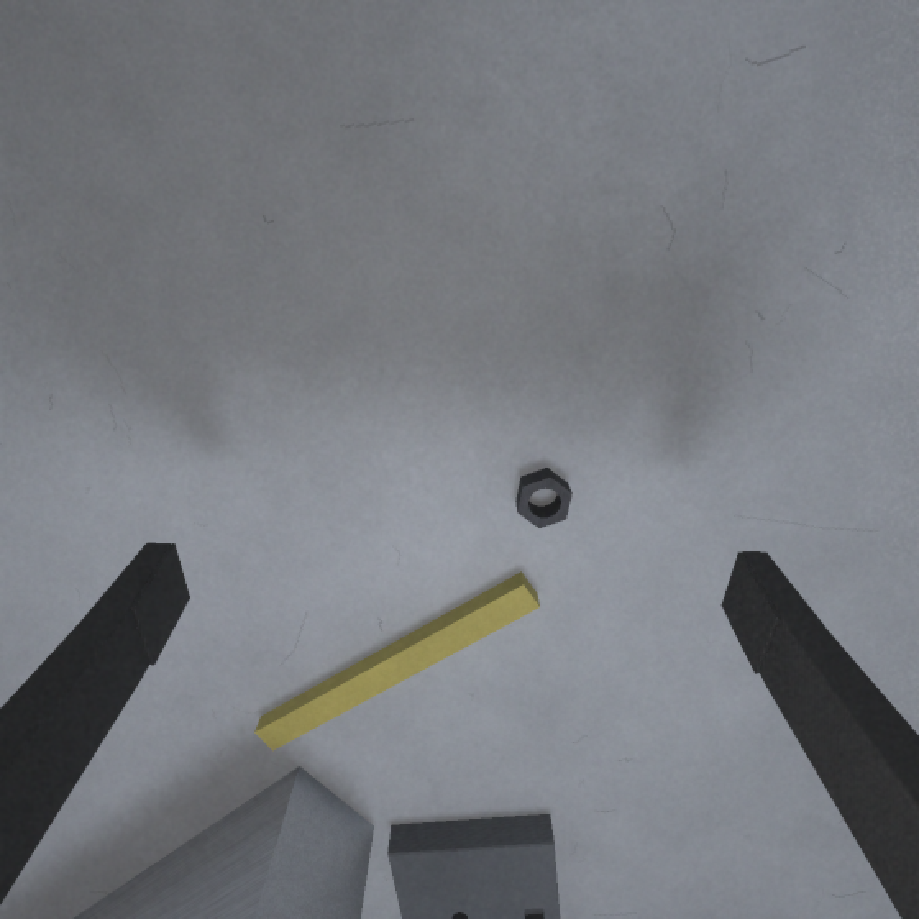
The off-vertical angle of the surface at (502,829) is 0°.
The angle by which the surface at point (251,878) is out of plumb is 0°.
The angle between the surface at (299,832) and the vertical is 0°.
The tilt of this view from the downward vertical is 22°.
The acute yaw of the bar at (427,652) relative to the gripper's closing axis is 35°.
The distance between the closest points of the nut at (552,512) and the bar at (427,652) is 0.7 inches.
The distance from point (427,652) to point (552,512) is 2.2 inches.
